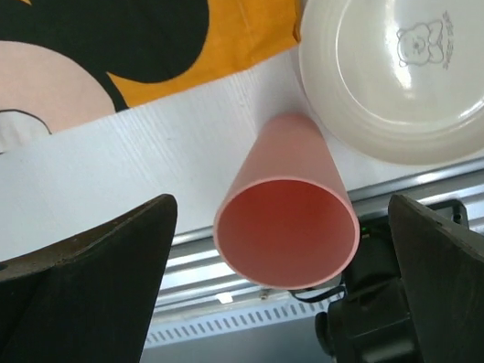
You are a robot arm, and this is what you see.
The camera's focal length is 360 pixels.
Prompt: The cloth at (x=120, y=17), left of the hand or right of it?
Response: Looks like left.

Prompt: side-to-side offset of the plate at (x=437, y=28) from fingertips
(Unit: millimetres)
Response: About 118 mm right.

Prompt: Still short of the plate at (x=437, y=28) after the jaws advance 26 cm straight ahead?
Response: No.

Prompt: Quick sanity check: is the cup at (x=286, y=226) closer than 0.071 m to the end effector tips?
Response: No.

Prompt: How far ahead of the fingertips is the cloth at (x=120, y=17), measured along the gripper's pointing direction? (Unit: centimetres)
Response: I'd say 17.2 cm.

